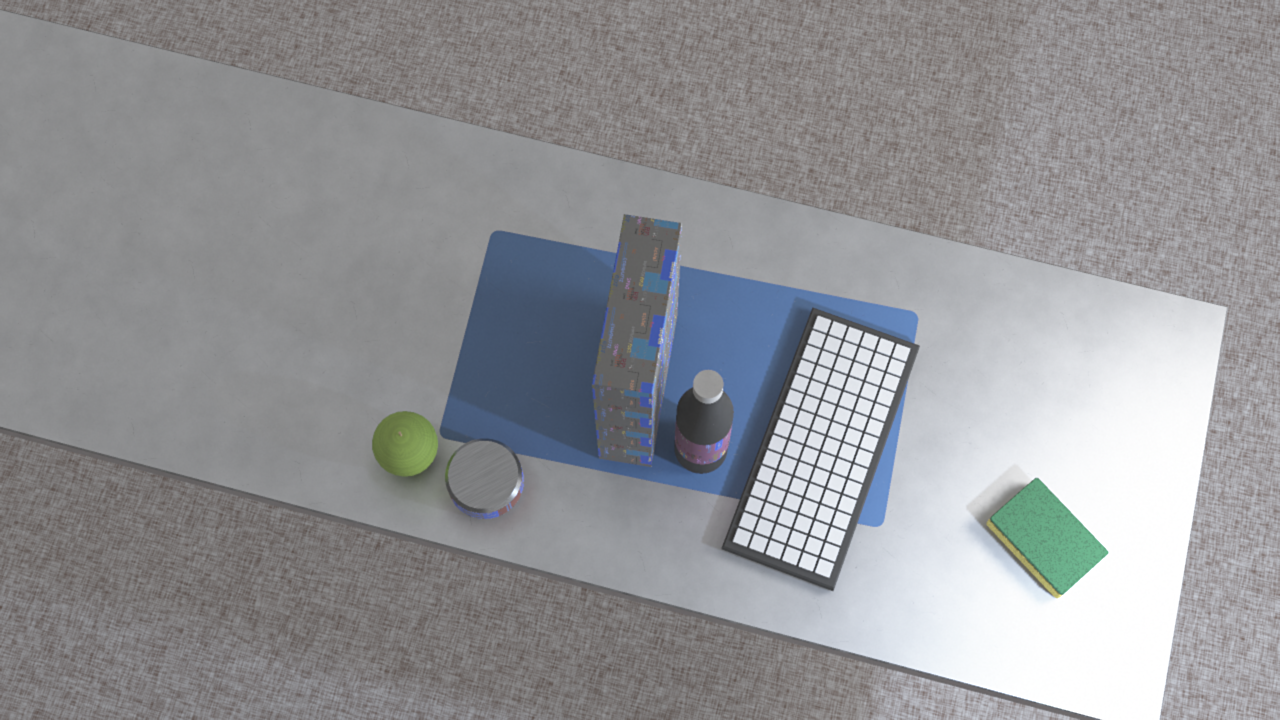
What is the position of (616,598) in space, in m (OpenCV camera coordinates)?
(-0.038, 0.387, 2.737)

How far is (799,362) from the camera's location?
1.915 meters

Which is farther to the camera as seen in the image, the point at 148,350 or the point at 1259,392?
the point at 1259,392

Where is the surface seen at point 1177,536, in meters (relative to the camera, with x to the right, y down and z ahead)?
(0.593, 0.195, 1.863)

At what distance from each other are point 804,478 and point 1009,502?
225mm

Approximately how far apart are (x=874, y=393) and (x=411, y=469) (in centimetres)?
52.3

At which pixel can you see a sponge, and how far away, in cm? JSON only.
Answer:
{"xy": [1047, 538], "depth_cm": 183.6}

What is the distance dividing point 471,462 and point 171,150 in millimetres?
547

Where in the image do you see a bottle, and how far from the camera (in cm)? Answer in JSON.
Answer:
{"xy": [703, 424], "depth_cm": 173.7}

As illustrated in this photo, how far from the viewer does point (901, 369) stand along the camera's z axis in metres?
1.909

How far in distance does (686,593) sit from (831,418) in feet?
0.838

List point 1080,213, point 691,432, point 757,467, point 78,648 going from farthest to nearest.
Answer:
point 1080,213 → point 78,648 → point 757,467 → point 691,432

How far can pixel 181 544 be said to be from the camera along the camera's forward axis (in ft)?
9.082

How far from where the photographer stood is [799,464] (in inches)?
73.73

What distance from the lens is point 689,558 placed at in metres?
1.857

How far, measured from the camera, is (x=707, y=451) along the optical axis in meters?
1.801

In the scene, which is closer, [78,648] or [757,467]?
[757,467]

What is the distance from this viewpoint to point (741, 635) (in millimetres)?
2717

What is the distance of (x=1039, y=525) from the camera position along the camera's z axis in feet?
6.038
